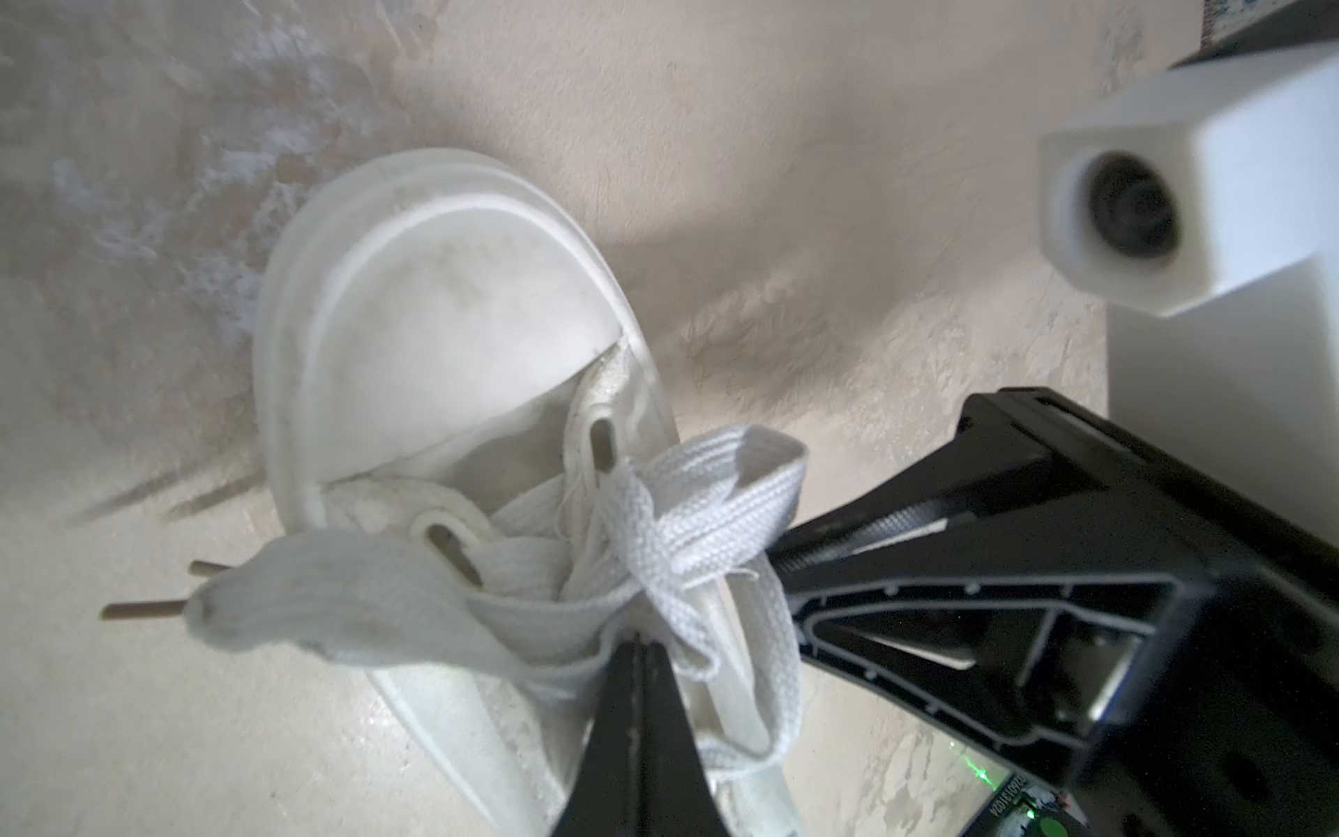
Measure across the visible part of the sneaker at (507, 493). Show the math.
Real span ≈ 11.2 cm
Endpoints: (270, 489), (796, 498)
Span in pixels = √((796 - 270)² + (498 - 489)²) = 526 px
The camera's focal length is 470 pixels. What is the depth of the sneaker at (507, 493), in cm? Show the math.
Distance = focal length · real span / span in pixels = 470 · 11.2 / 526 = 10.0 cm
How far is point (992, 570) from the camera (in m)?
0.096
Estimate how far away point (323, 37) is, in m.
0.114
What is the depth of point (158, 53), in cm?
10.3
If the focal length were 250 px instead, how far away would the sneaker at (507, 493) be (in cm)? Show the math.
Distance = focal length · real span / span in pixels = 250 · 11.2 / 526 = 5.3 cm
